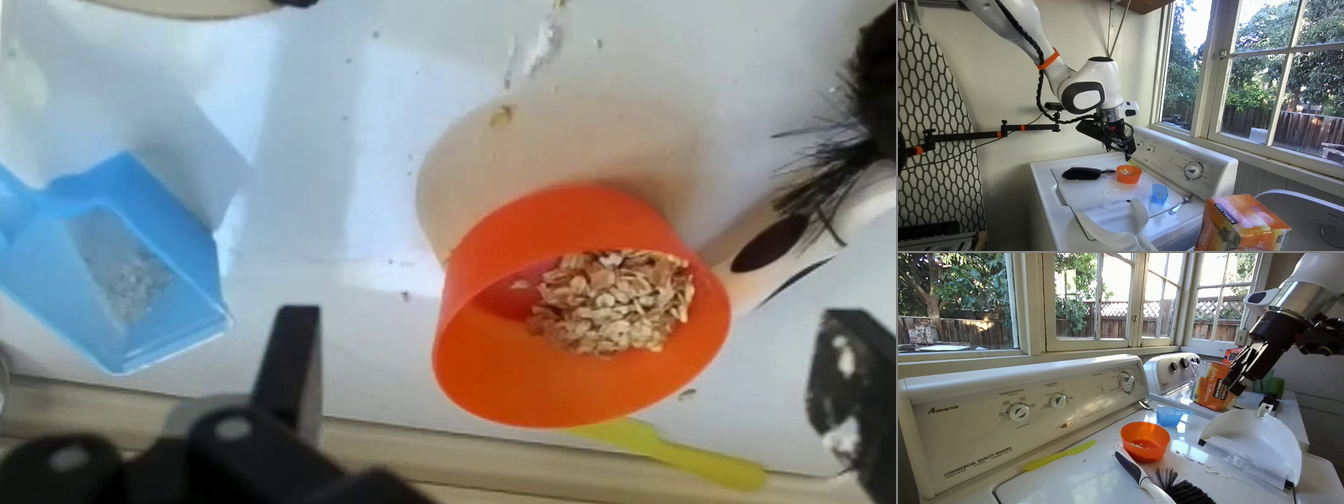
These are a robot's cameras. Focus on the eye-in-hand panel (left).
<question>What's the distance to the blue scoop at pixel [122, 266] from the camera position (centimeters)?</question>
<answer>~36.0 cm</answer>
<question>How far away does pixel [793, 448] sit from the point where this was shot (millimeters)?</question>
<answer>~563 mm</answer>
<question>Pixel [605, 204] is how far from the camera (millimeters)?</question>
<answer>~364 mm</answer>
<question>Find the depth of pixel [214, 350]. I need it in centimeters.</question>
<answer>~43.1 cm</answer>
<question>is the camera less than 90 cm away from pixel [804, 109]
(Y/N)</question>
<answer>Y</answer>
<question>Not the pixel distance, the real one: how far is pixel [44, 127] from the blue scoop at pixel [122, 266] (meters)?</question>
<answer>~0.064 m</answer>
